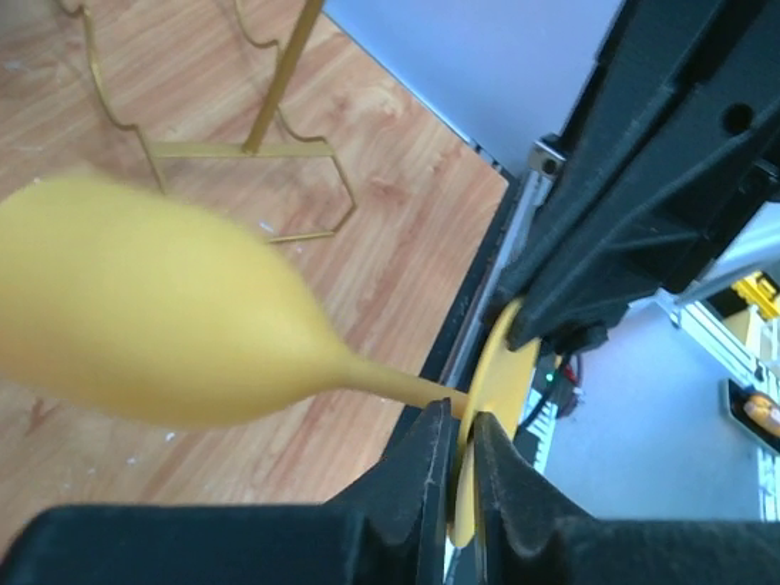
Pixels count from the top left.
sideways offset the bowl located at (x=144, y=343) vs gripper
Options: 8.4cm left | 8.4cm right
8.4cm left
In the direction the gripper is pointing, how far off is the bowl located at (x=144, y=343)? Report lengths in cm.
1.1cm
